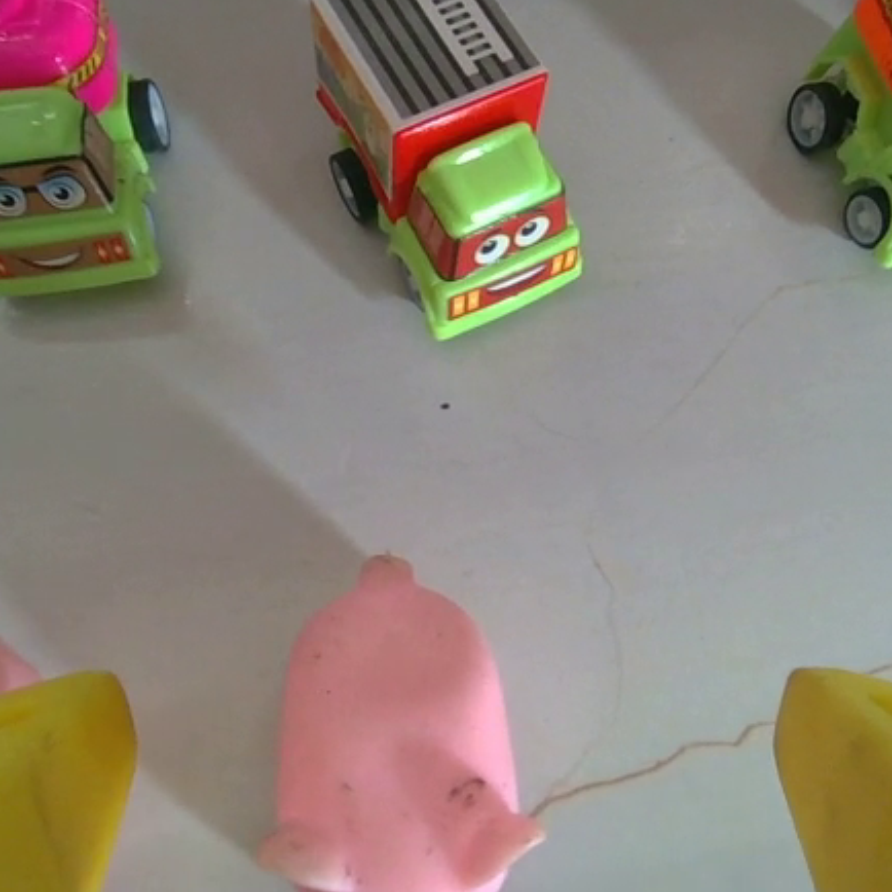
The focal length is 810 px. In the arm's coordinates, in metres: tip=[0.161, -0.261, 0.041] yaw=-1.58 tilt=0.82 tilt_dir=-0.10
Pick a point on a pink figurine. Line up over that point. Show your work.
Pink figurine: at (391, 742)
Spot straight below the gripper: (447, 711)
Offset right in the picture: about -0.007 m
Offset up in the picture: about -0.004 m
Picture right, in the arm's axes = (cos(yaw), sin(yaw)) = (cos(-1.58), sin(-1.58)) = (-0.009, -1.000)
Picture up, in the arm's axes = (-sin(yaw), cos(yaw)) = (1.000, -0.009)
Move = offset right * picture right + offset up * picture up = -0.007 * (-0.009, -1.000) + (-0.004) * (1.000, -0.009) = (-0.004, 0.007) m
Target = tip + move = (0.161, -0.261) + (-0.004, 0.007) = (0.157, -0.254) m
Distance to move = sqrt((-0.004)^2 + 0.007^2) = 0.008 m
Already lined up (within 0.02 m)? 0.008 < 0.02, so yes
